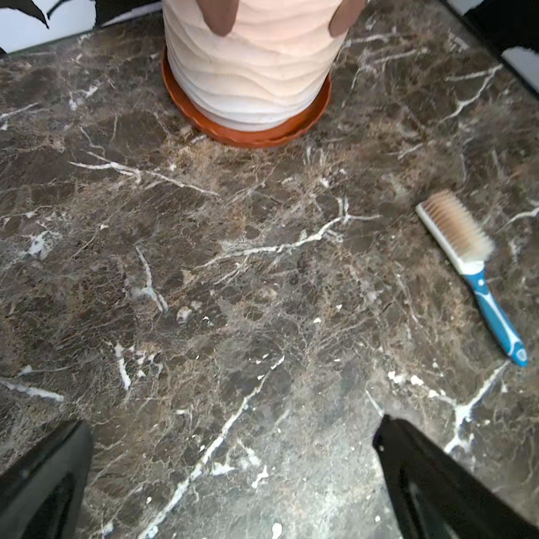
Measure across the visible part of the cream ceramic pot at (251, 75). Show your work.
Physical size ≈ 17.2 cm
Edge pixels: (170, 65), (330, 65)
Size in the image = 330 - 170 = 160 px
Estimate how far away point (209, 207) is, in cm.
34.2
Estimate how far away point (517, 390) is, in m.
0.315
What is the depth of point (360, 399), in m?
0.294
